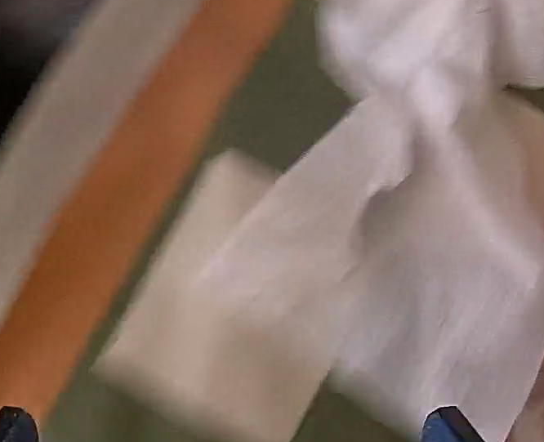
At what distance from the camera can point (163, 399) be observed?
0.128 meters

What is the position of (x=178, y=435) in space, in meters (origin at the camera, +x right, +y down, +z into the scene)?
(-0.025, 0.059, 0.125)

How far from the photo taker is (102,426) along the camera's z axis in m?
0.124

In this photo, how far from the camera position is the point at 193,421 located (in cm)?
12.7

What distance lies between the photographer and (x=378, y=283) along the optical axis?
0.450 ft

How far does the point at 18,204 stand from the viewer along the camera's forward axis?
14.3 cm

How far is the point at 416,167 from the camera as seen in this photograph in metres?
0.147

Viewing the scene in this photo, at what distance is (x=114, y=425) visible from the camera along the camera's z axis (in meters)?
0.125

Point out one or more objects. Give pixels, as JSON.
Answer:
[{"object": "crumpled white tissue", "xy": [434, 170]}]

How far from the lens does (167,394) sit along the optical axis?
129mm

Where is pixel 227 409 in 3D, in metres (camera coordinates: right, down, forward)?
(-0.012, 0.052, 0.129)
